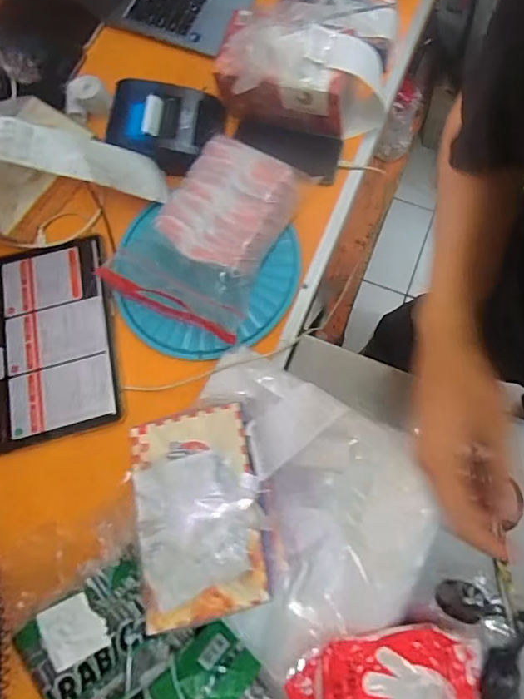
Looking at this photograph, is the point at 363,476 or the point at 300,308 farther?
the point at 300,308

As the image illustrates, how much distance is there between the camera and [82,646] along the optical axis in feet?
1.915

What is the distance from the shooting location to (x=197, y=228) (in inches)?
23.49

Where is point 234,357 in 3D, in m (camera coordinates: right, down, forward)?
(-0.027, 0.000, 0.646)

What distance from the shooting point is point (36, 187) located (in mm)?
675

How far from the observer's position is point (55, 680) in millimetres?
597

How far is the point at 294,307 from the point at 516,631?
438 millimetres

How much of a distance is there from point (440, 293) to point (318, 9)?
52.4 centimetres

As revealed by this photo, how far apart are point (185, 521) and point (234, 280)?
0.825 feet

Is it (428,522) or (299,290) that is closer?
(428,522)

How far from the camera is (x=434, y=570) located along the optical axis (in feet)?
1.924

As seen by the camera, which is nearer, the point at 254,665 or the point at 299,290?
the point at 254,665

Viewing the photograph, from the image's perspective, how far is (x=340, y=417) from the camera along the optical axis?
1.876 feet

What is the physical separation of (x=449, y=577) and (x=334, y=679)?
15.4 cm

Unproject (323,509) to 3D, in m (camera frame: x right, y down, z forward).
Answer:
(0.078, 0.165, 0.583)

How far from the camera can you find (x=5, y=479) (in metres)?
0.691

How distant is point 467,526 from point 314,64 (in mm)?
541

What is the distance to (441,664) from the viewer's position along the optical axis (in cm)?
55.1

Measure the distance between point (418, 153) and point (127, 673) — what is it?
141.8 cm

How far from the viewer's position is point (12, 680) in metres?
0.645

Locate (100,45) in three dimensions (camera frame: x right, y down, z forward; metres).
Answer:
(-0.261, -0.502, 0.758)
